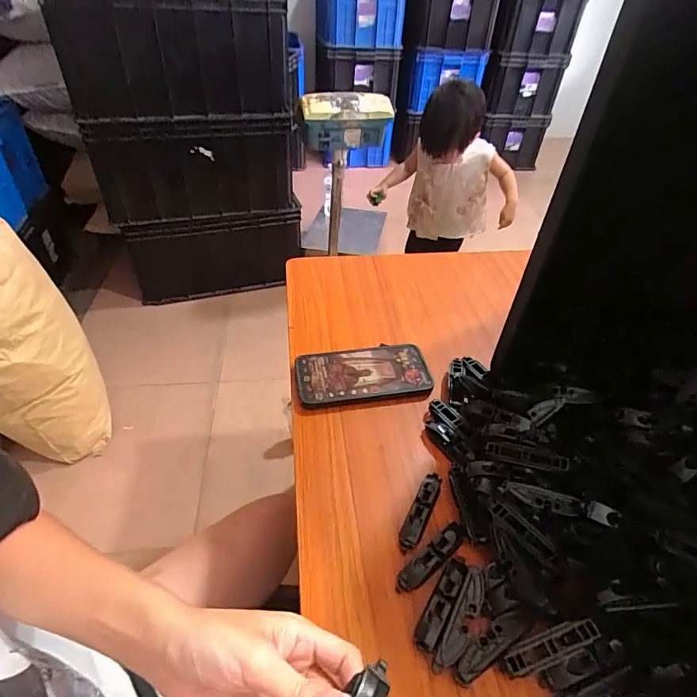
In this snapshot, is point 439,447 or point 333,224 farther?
point 333,224

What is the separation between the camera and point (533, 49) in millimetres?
2196

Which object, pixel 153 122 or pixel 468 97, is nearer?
pixel 468 97

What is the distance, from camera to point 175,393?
4.498 feet

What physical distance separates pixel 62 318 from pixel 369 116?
104.1cm

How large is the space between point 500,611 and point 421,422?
0.657 ft

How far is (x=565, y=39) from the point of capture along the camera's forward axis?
2.116m

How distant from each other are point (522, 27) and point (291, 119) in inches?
54.71

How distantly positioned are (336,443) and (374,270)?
349mm

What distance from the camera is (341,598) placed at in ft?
1.203

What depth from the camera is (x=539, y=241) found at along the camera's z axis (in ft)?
1.374

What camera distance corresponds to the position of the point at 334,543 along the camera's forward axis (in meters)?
0.398

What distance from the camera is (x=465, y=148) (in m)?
1.145

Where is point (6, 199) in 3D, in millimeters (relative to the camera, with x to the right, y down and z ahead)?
(-1100, -478, 1422)

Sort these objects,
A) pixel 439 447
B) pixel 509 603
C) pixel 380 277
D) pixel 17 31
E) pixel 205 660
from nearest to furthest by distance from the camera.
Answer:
pixel 205 660, pixel 509 603, pixel 439 447, pixel 380 277, pixel 17 31

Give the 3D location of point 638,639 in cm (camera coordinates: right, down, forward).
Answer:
(22.0, 22.0, 33.4)

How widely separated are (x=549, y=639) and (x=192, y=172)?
1528 millimetres

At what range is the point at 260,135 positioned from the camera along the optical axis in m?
1.417

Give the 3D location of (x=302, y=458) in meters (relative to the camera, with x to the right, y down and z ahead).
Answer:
(-0.048, 0.115, 0.461)

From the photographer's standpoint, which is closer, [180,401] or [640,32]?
[640,32]

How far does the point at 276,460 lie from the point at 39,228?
139.9 centimetres

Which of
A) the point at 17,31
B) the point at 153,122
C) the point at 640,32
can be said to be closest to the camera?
the point at 640,32

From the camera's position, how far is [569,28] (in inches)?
82.13
